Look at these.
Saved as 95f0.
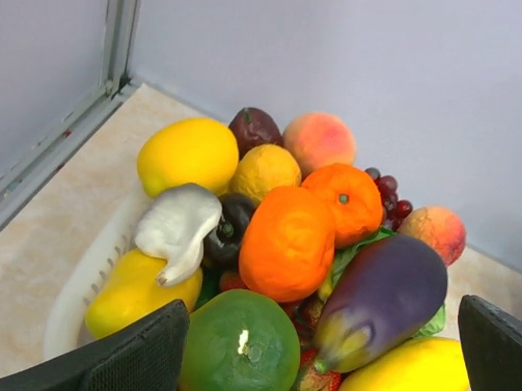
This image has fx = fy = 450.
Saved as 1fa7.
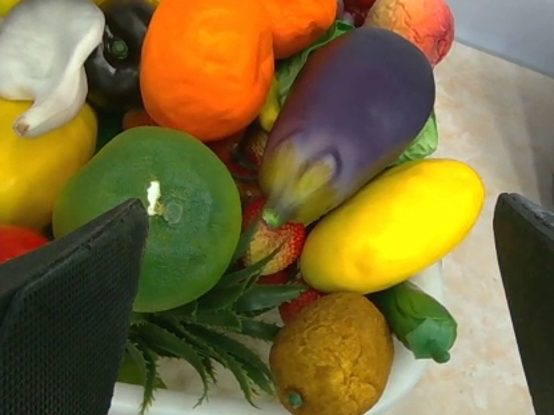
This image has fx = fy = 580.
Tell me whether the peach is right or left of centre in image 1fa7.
right
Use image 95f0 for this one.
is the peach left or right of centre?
right
